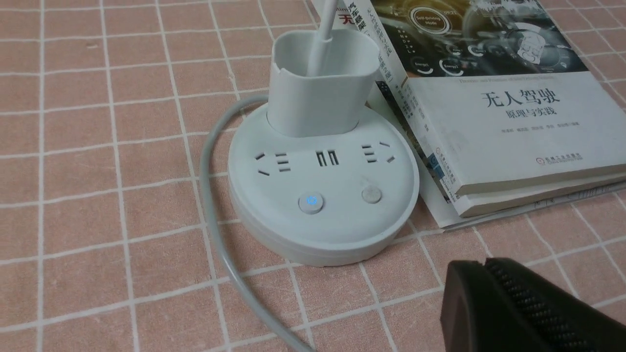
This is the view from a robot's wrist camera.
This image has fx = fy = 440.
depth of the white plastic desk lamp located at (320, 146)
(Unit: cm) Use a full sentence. The distance between the lens and the white plastic desk lamp located at (320, 146) is 31.3cm.
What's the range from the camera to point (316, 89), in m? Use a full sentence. Point (316, 89) is at a depth of 0.278m.
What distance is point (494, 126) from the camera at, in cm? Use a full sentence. Seen from the camera, point (494, 126) lies at a depth of 34.3cm.
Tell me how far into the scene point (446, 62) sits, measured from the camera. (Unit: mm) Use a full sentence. The range from the camera to point (446, 62) is 380mm.
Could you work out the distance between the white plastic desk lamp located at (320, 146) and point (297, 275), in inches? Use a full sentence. The segment joining the white plastic desk lamp located at (320, 146) and point (297, 275) has a length of 3.6in.
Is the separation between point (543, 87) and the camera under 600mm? yes
